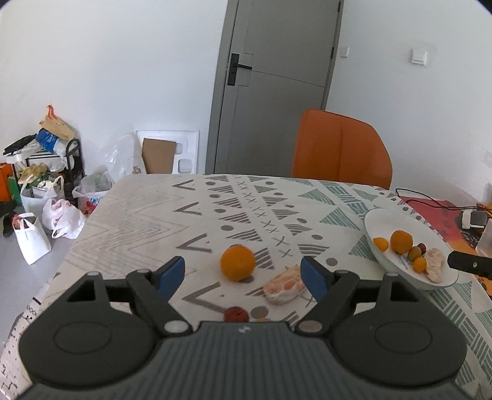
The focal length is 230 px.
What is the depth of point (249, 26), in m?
1.23
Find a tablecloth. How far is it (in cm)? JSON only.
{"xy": [148, 222], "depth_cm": 31.3}
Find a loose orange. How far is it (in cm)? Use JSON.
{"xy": [237, 262], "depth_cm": 23.9}
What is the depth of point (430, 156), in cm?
79.6
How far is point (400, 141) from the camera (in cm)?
97.9
